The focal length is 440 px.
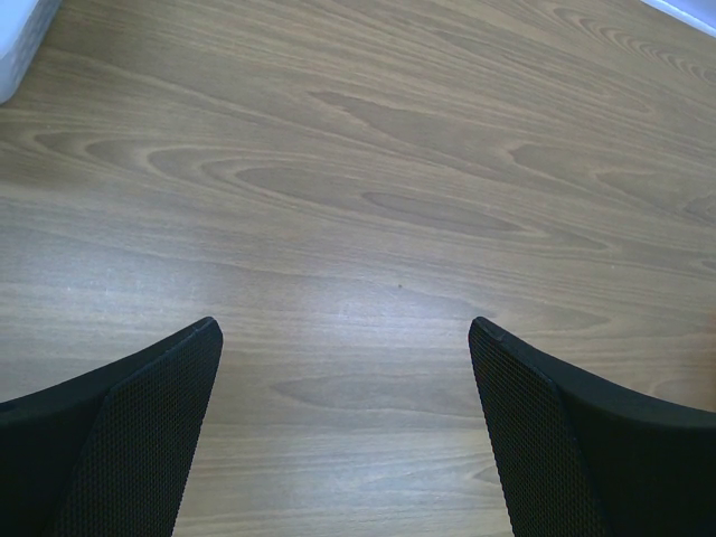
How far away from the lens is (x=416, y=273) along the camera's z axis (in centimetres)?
34.8

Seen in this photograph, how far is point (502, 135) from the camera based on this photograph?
399mm

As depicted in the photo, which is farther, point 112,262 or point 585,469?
point 112,262

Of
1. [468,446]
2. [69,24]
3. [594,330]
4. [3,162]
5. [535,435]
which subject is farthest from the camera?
[594,330]

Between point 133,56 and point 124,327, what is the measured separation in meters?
0.181

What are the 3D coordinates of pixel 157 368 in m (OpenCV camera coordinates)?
(-0.049, 0.023, 0.104)

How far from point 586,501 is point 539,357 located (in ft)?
0.122

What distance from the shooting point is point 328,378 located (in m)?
0.311

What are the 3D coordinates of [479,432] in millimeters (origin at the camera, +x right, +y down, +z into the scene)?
(95, 127, 350)

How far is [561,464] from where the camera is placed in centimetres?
8.2

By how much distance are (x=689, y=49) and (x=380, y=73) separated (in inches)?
16.86

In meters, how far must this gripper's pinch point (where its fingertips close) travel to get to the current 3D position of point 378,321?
0.183

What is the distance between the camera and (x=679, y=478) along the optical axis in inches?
2.07

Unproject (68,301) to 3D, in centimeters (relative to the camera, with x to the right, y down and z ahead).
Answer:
(-17.6, 1.7, 26.0)

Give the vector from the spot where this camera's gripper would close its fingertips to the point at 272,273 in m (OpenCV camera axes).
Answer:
(-0.056, -0.019, 0.158)

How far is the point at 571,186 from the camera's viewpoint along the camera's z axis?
423 millimetres

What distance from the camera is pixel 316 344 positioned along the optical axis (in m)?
0.311

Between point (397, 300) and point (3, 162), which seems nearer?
point (3, 162)

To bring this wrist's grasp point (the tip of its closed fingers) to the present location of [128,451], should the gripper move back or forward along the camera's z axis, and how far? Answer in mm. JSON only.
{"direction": "back", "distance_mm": 57}

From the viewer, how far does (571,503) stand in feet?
0.257

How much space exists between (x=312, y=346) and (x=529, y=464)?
22.4 centimetres

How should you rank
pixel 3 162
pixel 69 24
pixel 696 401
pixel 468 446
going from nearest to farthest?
pixel 3 162 < pixel 69 24 < pixel 468 446 < pixel 696 401

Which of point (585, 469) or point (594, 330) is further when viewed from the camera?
point (594, 330)

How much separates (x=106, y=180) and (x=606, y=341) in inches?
17.18

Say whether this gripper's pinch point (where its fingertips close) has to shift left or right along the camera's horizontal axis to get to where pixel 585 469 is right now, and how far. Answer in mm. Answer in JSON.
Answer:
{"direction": "right", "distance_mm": 44}

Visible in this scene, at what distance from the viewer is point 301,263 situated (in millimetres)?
315

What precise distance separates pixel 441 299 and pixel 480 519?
0.574 ft
